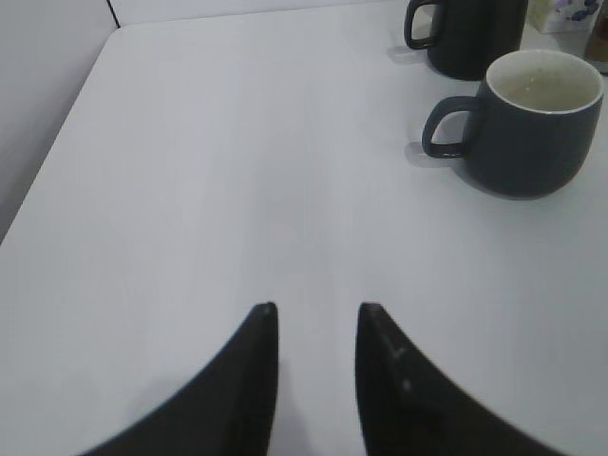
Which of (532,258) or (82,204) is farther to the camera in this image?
(82,204)

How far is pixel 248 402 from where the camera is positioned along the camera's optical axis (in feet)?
0.255

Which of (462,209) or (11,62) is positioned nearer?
(462,209)

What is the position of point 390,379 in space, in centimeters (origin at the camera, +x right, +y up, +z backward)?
(1.5, -2.9, -8.2)

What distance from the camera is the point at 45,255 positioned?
0.369 meters

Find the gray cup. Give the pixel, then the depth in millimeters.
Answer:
(528, 124), 324 millimeters

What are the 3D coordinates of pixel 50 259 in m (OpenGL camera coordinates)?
(-0.196, -0.037, -0.365)

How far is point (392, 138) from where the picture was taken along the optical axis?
42.6cm

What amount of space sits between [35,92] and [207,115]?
0.183 m

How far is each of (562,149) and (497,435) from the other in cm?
32.5

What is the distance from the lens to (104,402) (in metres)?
0.287

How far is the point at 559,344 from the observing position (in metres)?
0.285

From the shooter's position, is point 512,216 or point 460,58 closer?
point 512,216

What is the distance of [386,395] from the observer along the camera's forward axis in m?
0.083

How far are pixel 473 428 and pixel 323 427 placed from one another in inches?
8.64

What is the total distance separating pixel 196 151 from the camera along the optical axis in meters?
0.437

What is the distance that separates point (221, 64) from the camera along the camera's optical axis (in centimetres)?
53.7

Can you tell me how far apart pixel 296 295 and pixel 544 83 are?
0.831 ft
